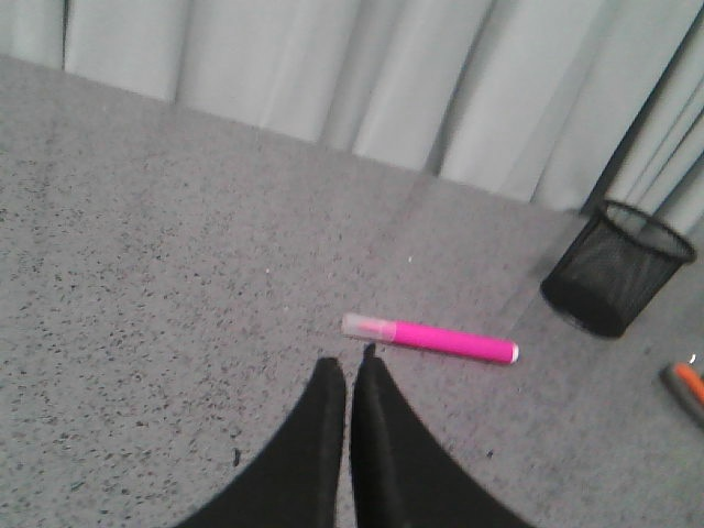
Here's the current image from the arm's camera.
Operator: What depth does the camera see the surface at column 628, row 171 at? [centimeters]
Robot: 70.5 cm from the camera.
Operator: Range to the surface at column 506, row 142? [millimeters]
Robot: I'd say 634 mm.
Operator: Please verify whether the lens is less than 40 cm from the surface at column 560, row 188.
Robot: nope
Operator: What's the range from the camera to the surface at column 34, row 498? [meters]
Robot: 0.221 m, roughly.
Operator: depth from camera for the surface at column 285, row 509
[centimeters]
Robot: Its depth is about 6.3 cm.
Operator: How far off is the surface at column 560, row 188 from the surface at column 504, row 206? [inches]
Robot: Somewhere around 5.3 in.
